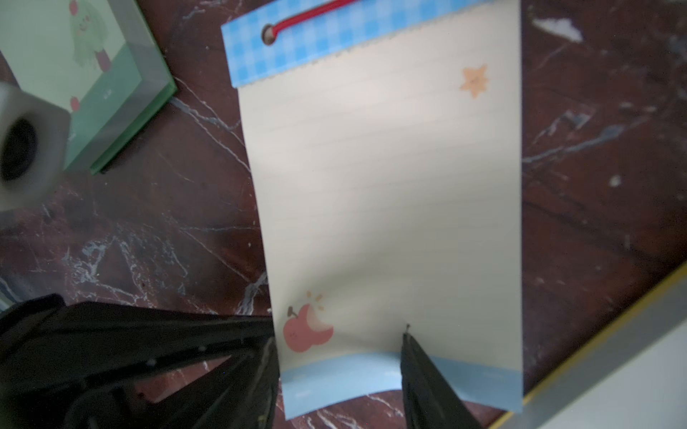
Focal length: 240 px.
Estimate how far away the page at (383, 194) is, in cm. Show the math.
Physical size ≈ 12.2 cm
Edge pixels: (378, 39), (391, 388)
Size in pixels = √((391 − 378)² + (388 − 39)²) = 349 px
Depth = focal length × physical size / size in pixels = 240 × 12.2 / 349 = 8.4 cm
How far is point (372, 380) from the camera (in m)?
0.101
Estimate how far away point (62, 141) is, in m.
0.081
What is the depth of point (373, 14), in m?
0.075
